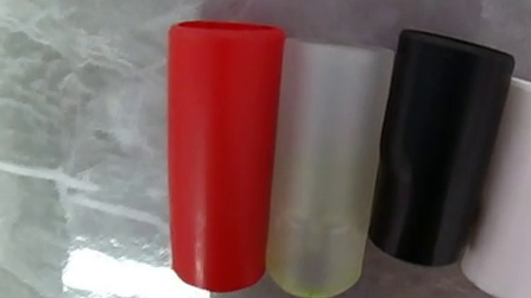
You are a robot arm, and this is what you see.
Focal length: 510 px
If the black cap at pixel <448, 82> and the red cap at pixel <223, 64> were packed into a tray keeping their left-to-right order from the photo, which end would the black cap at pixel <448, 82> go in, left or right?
Right
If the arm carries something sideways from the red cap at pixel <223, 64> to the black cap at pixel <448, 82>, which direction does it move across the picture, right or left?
Right
